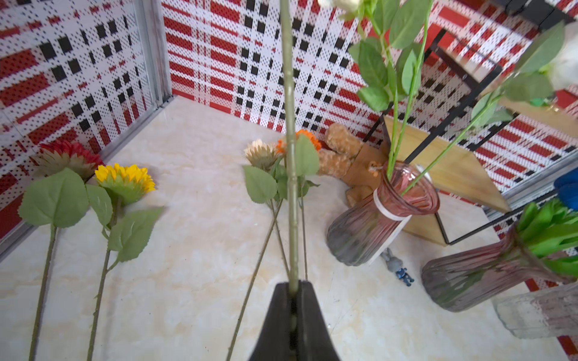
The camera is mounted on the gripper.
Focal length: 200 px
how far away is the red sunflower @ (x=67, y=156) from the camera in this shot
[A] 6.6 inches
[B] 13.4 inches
[B] 13.4 inches
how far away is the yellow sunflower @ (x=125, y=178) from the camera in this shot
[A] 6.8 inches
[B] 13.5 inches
[B] 13.5 inches
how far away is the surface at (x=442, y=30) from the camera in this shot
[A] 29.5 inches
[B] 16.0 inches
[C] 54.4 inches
[B] 16.0 inches
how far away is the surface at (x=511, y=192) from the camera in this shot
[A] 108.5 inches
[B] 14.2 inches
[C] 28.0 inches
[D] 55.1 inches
[C] 28.0 inches
